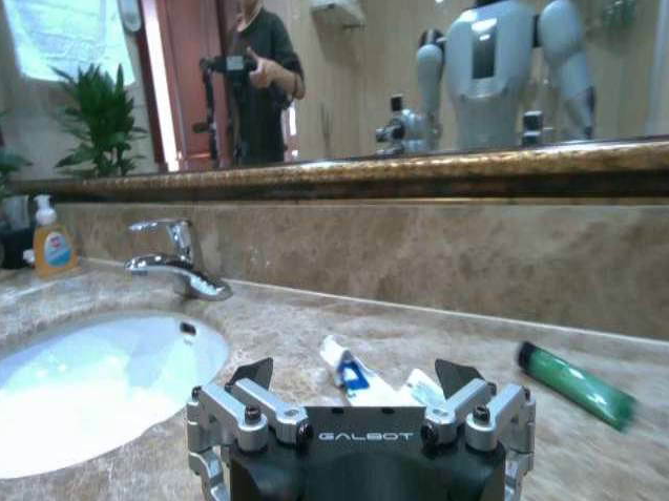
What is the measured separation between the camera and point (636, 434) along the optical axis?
0.957ft

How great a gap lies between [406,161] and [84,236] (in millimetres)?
989

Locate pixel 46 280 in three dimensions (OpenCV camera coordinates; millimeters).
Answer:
(-737, 59, 874)

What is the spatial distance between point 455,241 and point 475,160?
0.089 metres

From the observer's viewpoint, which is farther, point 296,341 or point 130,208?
point 130,208

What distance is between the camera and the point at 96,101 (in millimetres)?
1210

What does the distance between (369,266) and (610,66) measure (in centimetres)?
256.6

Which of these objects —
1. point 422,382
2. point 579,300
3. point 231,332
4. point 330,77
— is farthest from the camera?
point 330,77

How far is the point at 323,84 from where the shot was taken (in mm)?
2608

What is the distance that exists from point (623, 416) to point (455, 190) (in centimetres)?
26.7

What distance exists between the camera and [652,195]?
14.99 inches

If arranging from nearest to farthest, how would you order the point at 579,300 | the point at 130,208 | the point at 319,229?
the point at 579,300
the point at 319,229
the point at 130,208

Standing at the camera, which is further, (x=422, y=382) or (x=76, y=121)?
(x=76, y=121)

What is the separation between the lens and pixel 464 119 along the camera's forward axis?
118.5cm

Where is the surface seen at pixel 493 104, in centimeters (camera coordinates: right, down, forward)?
(53.3, -36.7, 114.3)

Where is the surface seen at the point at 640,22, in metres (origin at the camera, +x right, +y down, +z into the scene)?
(1.884, -1.053, 2.102)

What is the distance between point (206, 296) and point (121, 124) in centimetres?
87.9

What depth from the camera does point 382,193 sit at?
538mm

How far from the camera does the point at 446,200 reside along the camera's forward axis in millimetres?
492

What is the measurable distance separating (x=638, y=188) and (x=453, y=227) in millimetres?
207

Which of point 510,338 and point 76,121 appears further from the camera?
point 76,121

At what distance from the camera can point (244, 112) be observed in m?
1.613

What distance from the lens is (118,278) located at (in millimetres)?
832
